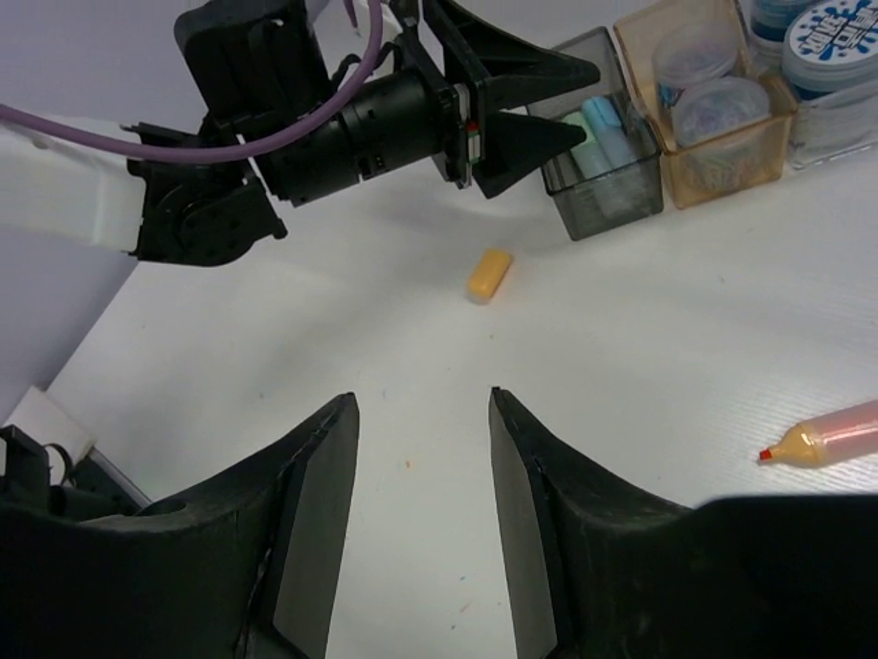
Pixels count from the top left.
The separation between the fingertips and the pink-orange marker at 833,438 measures 25.7 cm.
